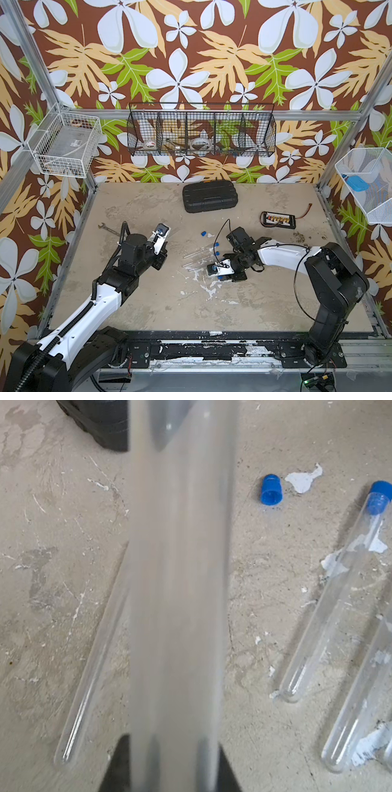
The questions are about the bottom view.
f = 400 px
1. what is distance of the surface at 116,629 to the camera
(in centimetres) Answer in a sentence.
Looking through the camera, the surface at 116,629 is about 29.2 cm away.
2. Length of the straight line joining the surface at 299,731 and the surface at 103,518 (centimetres)? Answer in a sentence.
The estimated distance from the surface at 103,518 to the surface at 299,731 is 20.6 cm.
3. Tell me the distance from the viewpoint to the surface at 67,637. (in centimetres) Answer in a sentence.
From where the picture was taken, the surface at 67,637 is about 29.4 cm away.
4. What's the range from the camera to the surface at 103,518 (centimetres)? Answer in a sentence.
From where the picture was taken, the surface at 103,518 is about 33.2 cm away.
5. Estimate how far from the lens the surface at 296,525 is. (in centimetres) Answer in a sentence.
The range from the camera to the surface at 296,525 is 30.5 cm.
6. What's the z-distance of the surface at 284,560 from the camera (centimetres)? Answer in a sentence.
The distance between the lens and the surface at 284,560 is 29.5 cm.
7. Estimate depth: the surface at 74,723. (in centimetres) Answer in a sentence.
From where the picture was taken, the surface at 74,723 is about 26.9 cm away.
